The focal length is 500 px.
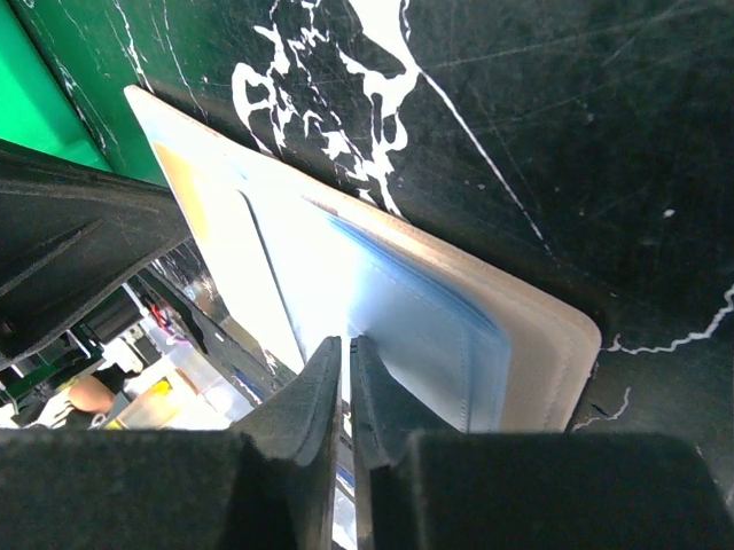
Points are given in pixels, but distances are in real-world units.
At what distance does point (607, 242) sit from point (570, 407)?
36mm

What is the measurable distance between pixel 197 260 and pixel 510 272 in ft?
0.672

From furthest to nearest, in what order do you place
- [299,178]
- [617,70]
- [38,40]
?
1. [38,40]
2. [299,178]
3. [617,70]

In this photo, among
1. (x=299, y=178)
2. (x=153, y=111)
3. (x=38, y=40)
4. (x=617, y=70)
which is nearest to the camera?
(x=617, y=70)

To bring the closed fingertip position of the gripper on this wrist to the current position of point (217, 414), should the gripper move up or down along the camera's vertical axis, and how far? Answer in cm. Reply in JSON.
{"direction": "down", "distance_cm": 23.9}

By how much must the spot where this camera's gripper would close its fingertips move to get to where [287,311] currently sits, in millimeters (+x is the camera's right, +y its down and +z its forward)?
(-21, -8, 21)

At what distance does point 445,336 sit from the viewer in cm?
10.2

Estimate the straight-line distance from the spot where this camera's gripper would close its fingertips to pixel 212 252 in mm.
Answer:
77

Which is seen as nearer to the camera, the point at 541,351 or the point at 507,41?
the point at 507,41

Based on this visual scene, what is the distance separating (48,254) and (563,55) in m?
0.157

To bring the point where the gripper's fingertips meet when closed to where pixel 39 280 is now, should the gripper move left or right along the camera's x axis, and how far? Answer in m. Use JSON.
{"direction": "left", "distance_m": 0.102}

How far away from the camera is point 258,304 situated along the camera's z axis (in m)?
0.192

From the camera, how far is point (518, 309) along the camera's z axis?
0.084 metres

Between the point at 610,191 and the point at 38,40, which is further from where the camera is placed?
the point at 38,40

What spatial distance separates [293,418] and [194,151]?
94 mm

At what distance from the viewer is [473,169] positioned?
0.261 feet

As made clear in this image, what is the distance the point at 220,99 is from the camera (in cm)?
12.5

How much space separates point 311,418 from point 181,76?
100 millimetres

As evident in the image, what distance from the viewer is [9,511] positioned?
0.029m

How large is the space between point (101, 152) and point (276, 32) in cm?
20.1

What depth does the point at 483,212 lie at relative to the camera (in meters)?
0.084

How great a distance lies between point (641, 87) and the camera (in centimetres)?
5.5

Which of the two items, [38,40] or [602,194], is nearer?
[602,194]

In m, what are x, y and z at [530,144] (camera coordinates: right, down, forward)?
(0.022, -0.018, 0.069)

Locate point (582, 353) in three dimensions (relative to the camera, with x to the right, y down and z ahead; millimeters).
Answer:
(35, 13, 82)

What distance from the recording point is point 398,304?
0.108 metres

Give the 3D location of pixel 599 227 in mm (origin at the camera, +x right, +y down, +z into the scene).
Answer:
(32, -7, 70)
